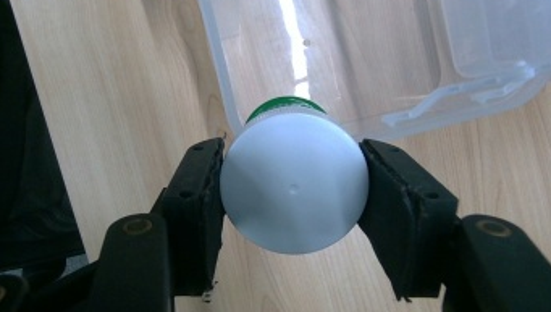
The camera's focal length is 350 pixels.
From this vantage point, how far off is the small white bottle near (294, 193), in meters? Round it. The small white bottle near (294, 193) sits about 0.09 meters away.
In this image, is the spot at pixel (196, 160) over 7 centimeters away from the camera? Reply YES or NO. YES.
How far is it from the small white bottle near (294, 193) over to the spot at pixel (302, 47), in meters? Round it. 0.22 meters
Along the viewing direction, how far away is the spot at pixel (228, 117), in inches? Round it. The depth is 11 inches.
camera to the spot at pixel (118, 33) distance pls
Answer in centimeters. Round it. It's about 27 centimeters away.
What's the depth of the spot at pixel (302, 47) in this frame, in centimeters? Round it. That's 29 centimeters.
